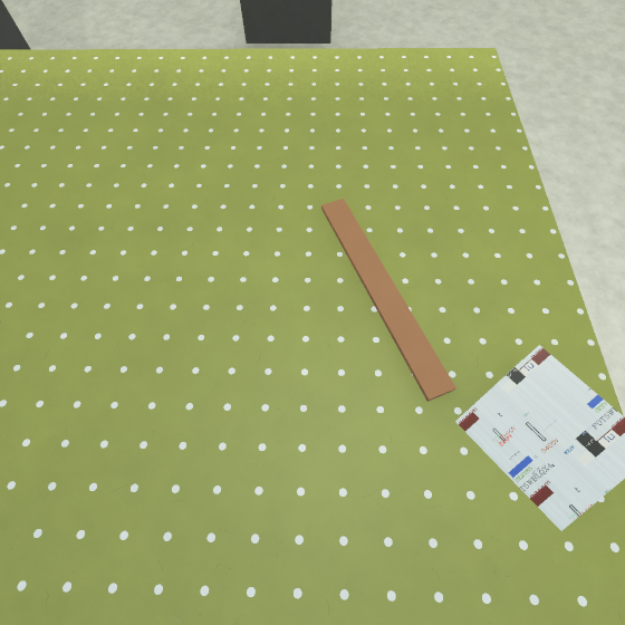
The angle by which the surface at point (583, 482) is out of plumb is 65°.
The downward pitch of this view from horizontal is 61°.
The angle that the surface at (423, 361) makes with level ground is 0°.
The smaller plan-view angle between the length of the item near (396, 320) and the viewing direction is 20°.
